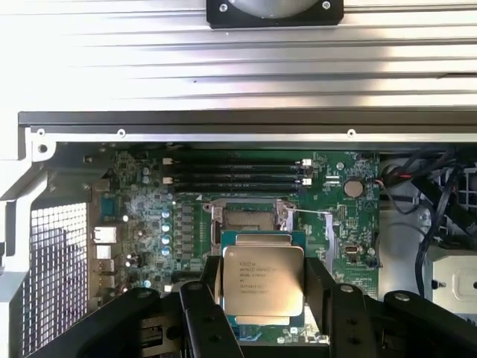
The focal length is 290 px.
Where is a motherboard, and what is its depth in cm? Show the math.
Pixel: (169, 201)
Endpoints: (99, 220), (377, 222)
Size in pixels = sqrt((377 - 99)^2 + (222 - 220)^2) = 278 px
True size ≈ 30.3 cm
Distance from the camera = focal length * true size / size in pixels = 290 * 30.3 / 278 = 31.6 cm
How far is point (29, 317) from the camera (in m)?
0.21
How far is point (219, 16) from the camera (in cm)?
33.7
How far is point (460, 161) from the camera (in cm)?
28.0
